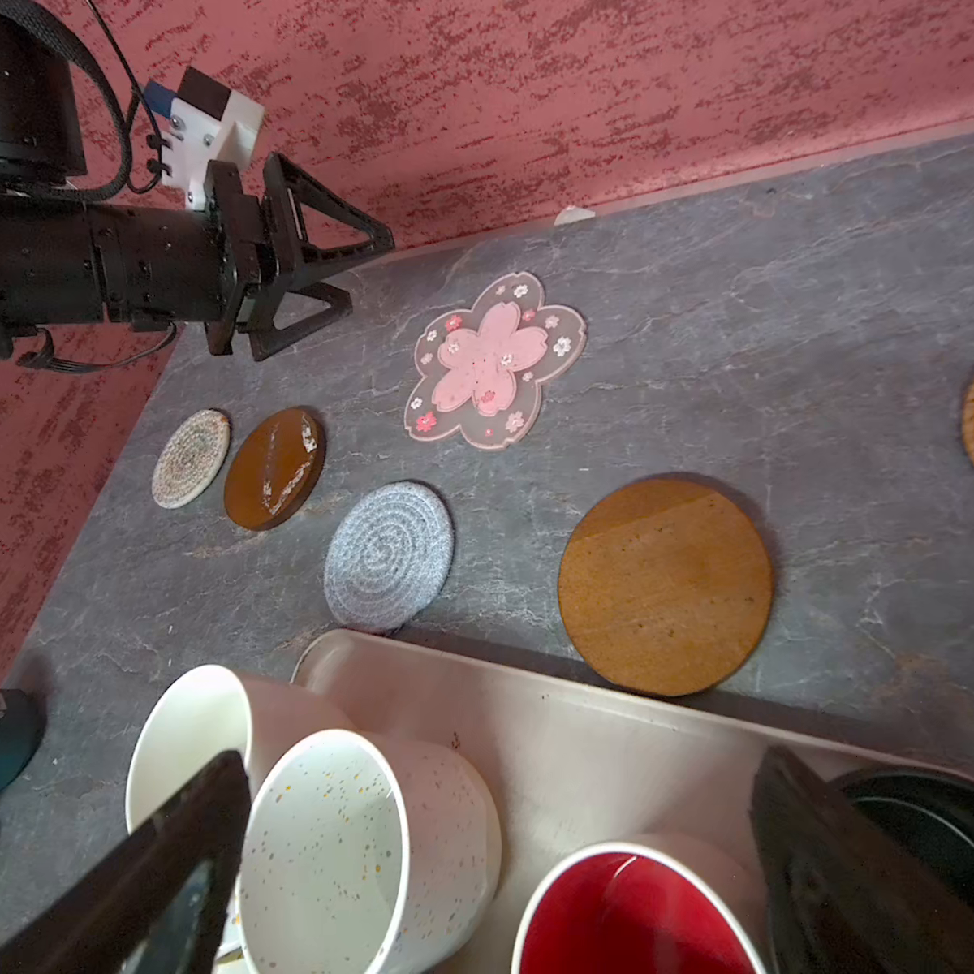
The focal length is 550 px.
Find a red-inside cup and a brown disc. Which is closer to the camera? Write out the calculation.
Red-inside cup: pixel (624, 918), depth ≈ 23.4 cm
Brown disc: pixel (667, 570), depth ≈ 28.9 cm
Depths: 23.4 < 28.9
Answer: red-inside cup
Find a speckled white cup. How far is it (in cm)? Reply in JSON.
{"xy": [375, 833], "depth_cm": 30.2}
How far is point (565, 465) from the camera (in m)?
0.36
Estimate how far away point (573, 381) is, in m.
0.38
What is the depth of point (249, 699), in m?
0.26
